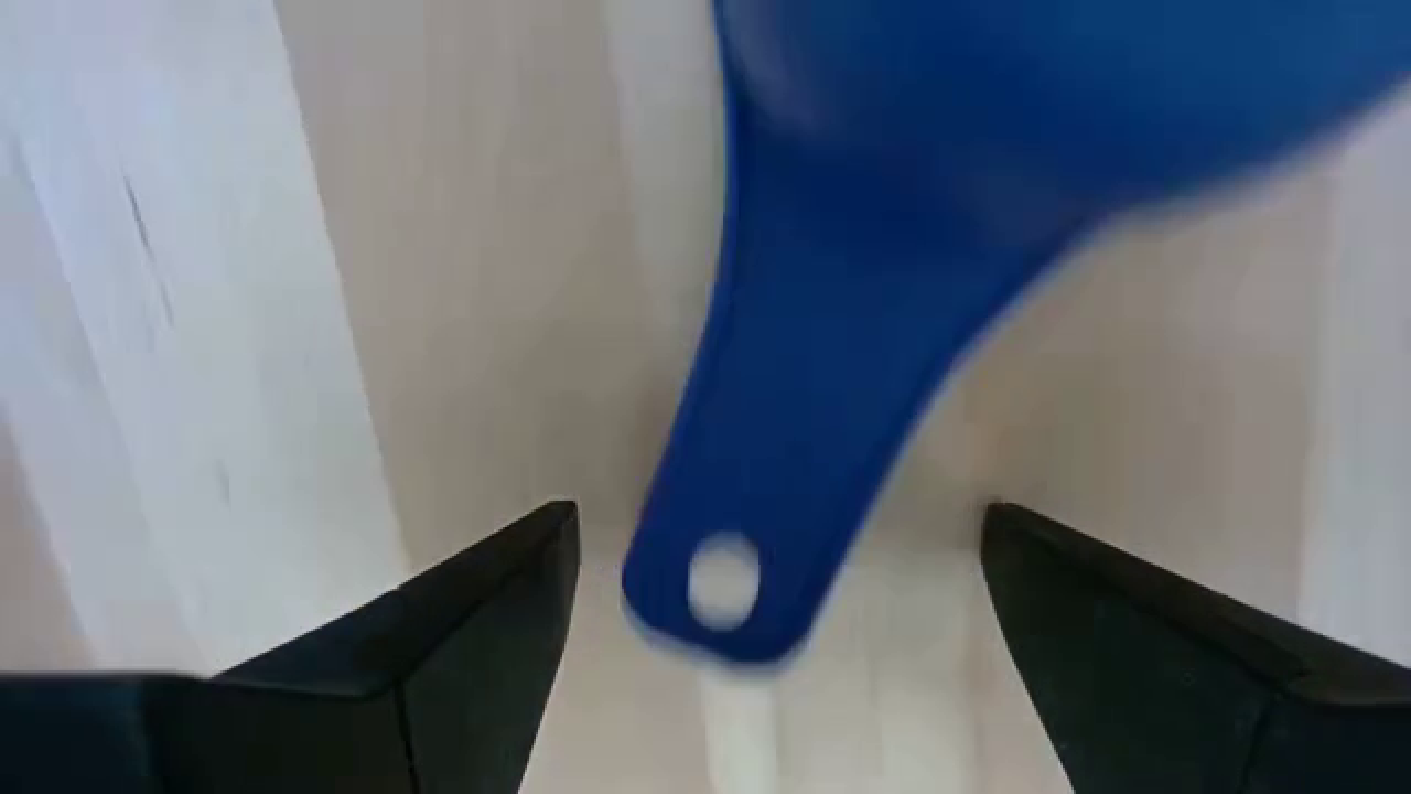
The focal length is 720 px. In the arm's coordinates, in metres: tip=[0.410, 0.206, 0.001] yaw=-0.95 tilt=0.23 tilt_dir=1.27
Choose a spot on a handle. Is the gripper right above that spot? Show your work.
Handle: at (739, 519)
Going straight down, the gripper lands at: (778, 517)
Gap right in the picture ≈ -0.006 m
Gap up in the picture ≈ 0.000 m
Picture right, in the arm's axes = (cos(yaw), sin(yaw)) = (cos(-0.95), sin(-0.95)) = (0.582, -0.813)
Picture up, in the arm's axes = (-sin(yaw), cos(yaw)) = (0.813, 0.582)
Move = gap right * picture right + gap up * picture up = -0.006 * (0.582, -0.813) + 0.000 * (0.813, 0.582) = (-0.003, 0.005) m
Goal = tip + move = (0.410, 0.206) + (-0.003, 0.005) = (0.407, 0.211) m
Length of the move = sqrt((-0.003)^2 + 0.005^2) = 0.006 m
Lined up (within 0.02 m)? 0.006 < 0.02, so yes
